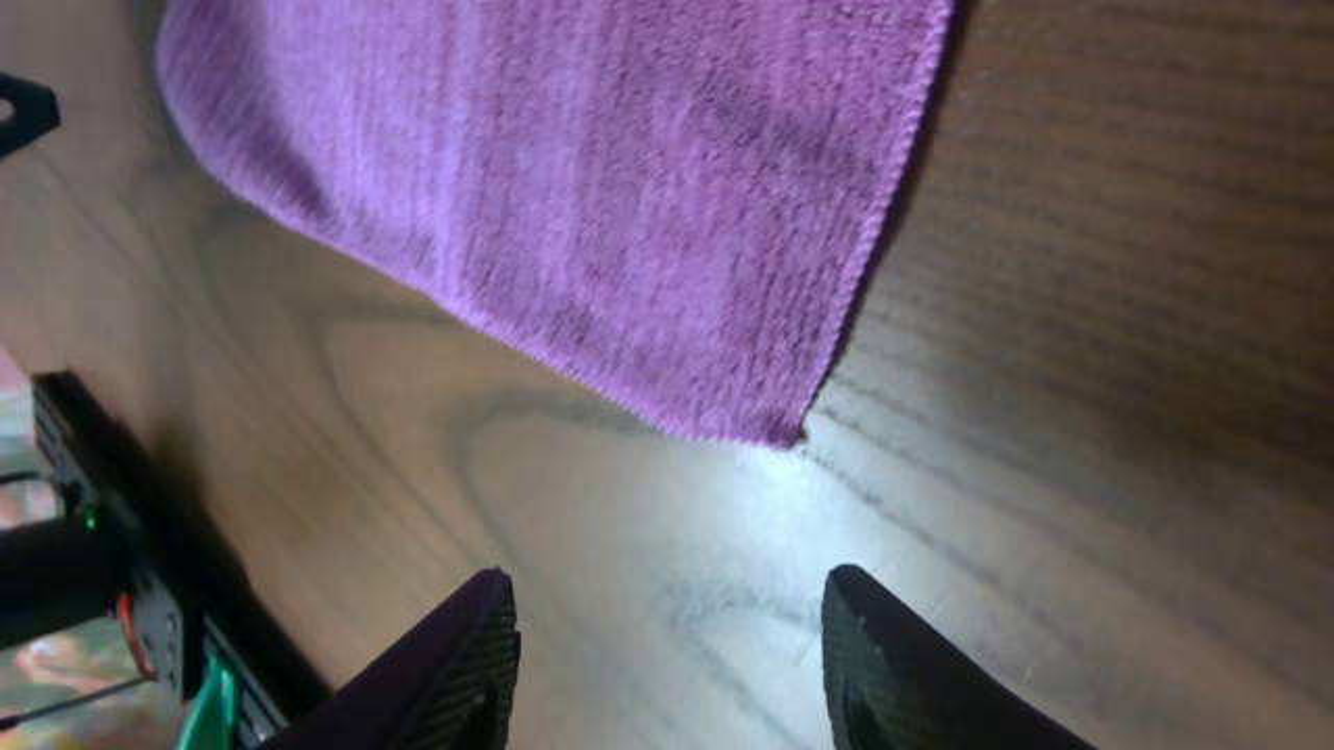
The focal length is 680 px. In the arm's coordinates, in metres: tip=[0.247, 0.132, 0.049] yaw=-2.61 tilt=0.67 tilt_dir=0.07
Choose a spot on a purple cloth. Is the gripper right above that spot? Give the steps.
Purple cloth: at (605, 165)
Where the gripper would land: (831, 500)
Error right in the picture: about -0.059 m
Error up in the picture: about 0.074 m
Picture right, in the arm's axes = (cos(yaw), sin(yaw)) = (cos(-2.61), sin(-2.61)) = (-0.862, -0.507)
Picture up, in the arm's axes = (-sin(yaw), cos(yaw)) = (0.507, -0.862)
Move = error right * picture right + error up * picture up = -0.059 * (-0.862, -0.507) + 0.074 * (0.507, -0.862) = (0.088, -0.034) m
Goal = tip + move = (0.247, 0.132) + (0.088, -0.034) = (0.335, 0.098) m
Distance to move = sqrt(0.088^2 + (-0.034)^2) = 0.094 m
Lined up (within 0.02 m)? 0.094 >= 0.02, so no
